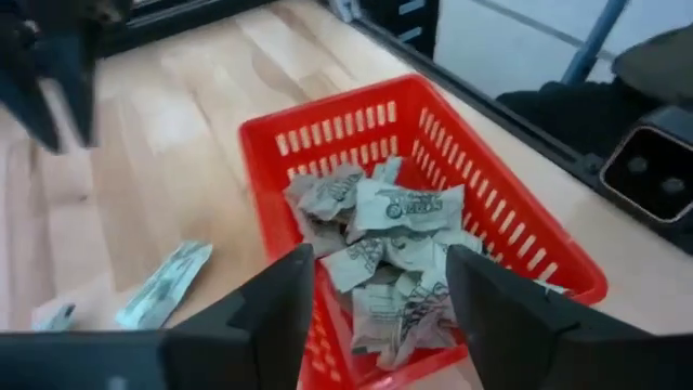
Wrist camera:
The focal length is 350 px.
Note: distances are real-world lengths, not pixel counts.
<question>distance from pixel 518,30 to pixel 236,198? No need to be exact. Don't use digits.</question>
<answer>two thousand ninety-seven millimetres</answer>
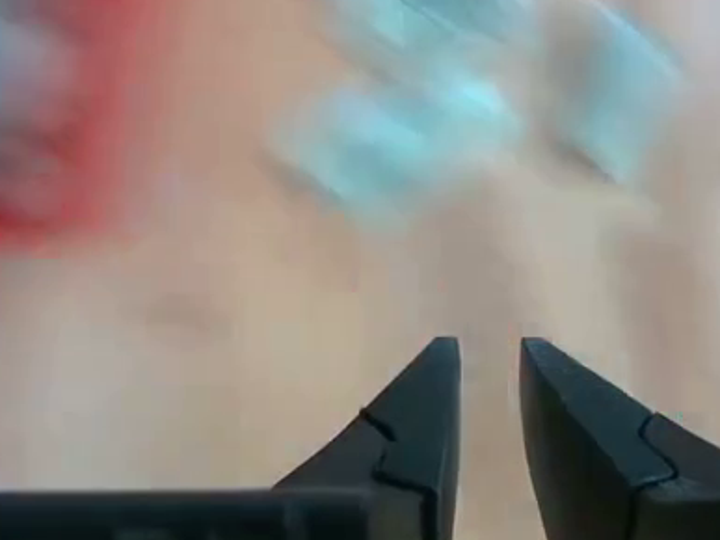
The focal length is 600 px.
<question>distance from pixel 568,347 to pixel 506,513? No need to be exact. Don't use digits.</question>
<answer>forty-eight millimetres</answer>
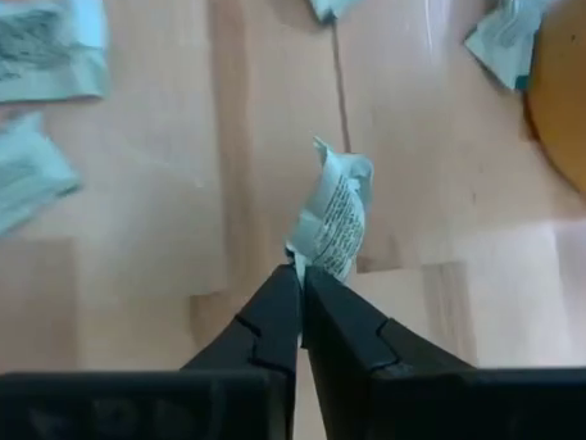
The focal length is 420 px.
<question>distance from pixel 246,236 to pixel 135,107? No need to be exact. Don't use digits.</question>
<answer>fifty-two millimetres</answer>
